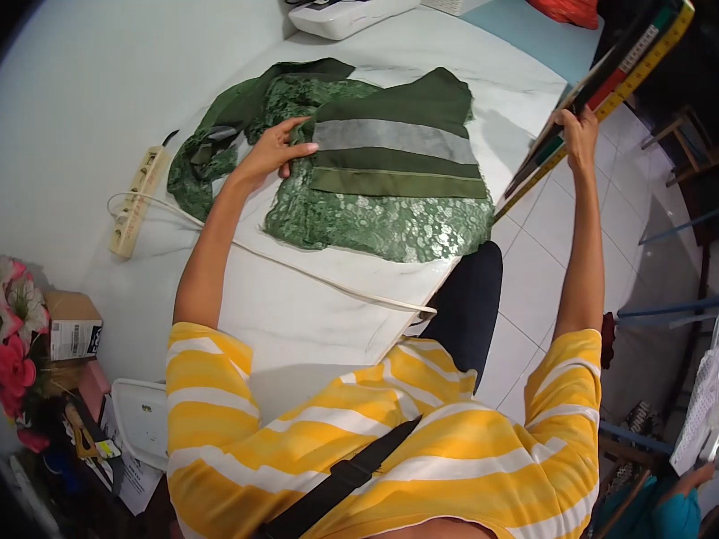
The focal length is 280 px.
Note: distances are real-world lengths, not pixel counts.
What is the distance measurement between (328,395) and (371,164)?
300 millimetres

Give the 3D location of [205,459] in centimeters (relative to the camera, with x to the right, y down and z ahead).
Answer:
(-12.9, 15.6, 16.1)

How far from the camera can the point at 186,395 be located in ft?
0.750

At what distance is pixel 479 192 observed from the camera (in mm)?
379

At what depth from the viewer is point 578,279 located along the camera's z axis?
0.288m

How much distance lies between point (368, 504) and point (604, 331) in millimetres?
1421

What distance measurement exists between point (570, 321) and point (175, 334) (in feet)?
1.738

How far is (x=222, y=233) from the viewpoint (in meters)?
0.343

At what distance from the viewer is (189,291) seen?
32.5 centimetres

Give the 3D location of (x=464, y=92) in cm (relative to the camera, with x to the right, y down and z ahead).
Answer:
(18.1, -31.2, 38.6)

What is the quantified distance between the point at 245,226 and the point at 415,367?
34.2cm

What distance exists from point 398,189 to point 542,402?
1.123 feet

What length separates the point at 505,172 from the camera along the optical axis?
384 millimetres

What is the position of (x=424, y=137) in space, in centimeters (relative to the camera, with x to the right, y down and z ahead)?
(9.2, -19.1, 35.9)

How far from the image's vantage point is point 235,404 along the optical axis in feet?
0.835

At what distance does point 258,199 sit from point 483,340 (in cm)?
54.3

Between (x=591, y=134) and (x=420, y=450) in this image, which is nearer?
(x=420, y=450)

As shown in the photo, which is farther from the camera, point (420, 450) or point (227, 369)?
point (227, 369)

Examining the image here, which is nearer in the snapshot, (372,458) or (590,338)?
(372,458)

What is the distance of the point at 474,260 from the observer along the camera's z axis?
664 millimetres

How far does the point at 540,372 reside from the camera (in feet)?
0.970
